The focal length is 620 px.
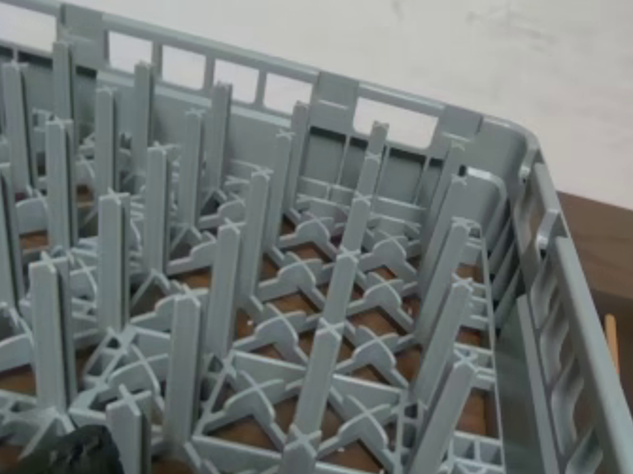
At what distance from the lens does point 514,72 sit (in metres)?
0.56

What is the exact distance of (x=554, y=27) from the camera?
530mm

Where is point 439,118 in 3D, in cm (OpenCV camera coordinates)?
(9.1, -8.7, 44.5)

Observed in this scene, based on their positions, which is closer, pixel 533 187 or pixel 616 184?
pixel 533 187

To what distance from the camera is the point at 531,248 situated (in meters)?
0.34

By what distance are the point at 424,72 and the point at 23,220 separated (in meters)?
0.36

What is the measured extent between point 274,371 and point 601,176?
426 millimetres

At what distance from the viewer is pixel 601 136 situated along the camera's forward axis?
56.6 cm

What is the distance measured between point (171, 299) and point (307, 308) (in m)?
0.08

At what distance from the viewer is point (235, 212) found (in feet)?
1.38

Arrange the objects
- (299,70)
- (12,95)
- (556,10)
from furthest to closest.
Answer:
1. (556,10)
2. (299,70)
3. (12,95)

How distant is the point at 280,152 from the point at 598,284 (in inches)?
10.51

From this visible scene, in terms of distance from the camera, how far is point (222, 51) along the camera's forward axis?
1.492 feet

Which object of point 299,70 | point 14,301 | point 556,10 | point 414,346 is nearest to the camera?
point 14,301

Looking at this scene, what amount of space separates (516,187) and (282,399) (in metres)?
0.22

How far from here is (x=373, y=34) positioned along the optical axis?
22.26 inches

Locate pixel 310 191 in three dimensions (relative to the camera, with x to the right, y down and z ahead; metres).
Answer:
(-0.003, -0.035, 0.487)

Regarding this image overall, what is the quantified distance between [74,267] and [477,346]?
0.772 feet

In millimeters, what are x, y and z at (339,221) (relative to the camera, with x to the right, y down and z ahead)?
(18, -11, 455)

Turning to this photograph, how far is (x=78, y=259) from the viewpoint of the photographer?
357mm

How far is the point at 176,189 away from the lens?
43.3 centimetres

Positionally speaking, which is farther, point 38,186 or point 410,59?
point 410,59

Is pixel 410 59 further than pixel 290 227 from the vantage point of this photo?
Yes
